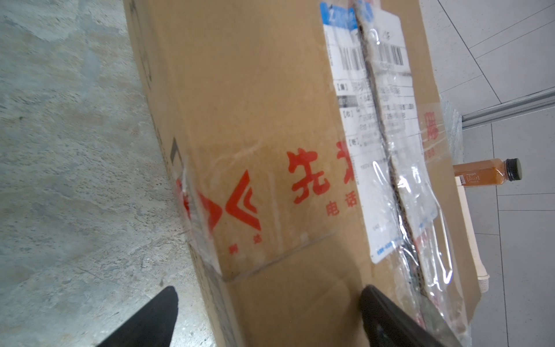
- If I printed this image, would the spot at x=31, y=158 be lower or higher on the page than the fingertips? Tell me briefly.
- The spot at x=31, y=158 is higher in the image.
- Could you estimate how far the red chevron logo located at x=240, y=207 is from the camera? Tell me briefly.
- About 6.8 cm from the camera.
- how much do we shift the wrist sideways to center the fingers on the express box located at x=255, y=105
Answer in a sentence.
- My estimate is 0.4 cm to the left.
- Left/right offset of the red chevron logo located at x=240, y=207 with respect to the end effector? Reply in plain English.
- For the red chevron logo located at x=240, y=207: 0.9 cm to the left.
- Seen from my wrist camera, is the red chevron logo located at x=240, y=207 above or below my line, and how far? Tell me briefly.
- 5.0 cm up in the wrist view.
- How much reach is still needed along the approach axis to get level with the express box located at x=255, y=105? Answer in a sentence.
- The express box located at x=255, y=105 is 1.8 cm ahead.
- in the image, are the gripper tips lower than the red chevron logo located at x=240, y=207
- Yes.
